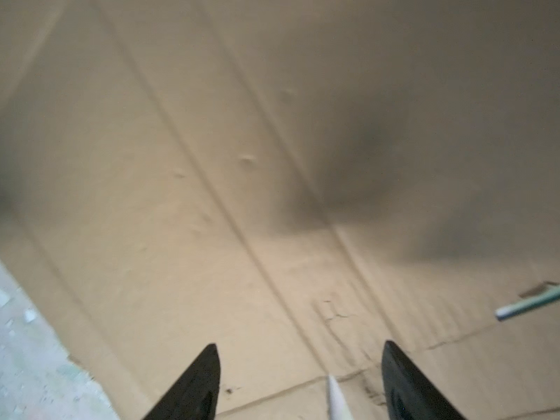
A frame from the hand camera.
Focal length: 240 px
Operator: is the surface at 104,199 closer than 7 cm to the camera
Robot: No.
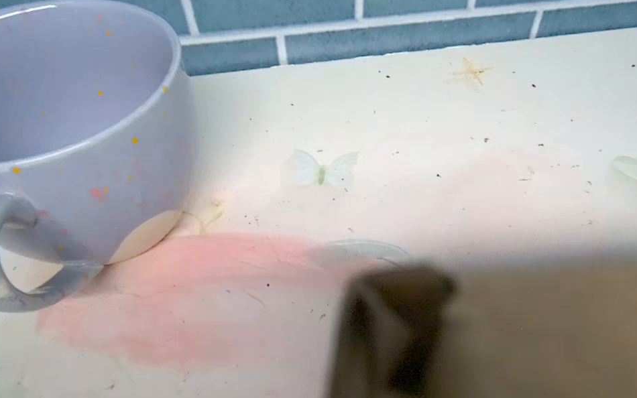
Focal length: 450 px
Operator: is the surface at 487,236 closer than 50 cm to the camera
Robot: Yes.
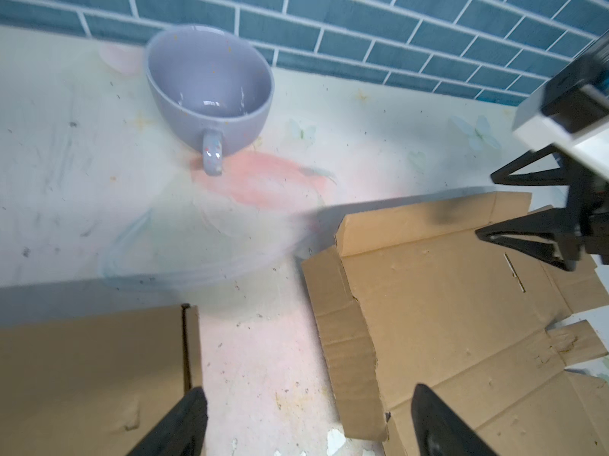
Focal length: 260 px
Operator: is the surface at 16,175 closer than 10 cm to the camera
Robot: No.
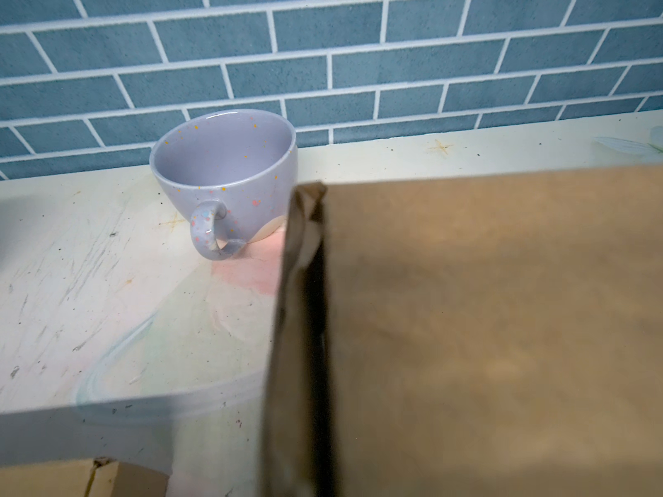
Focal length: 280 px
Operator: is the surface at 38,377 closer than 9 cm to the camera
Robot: No.
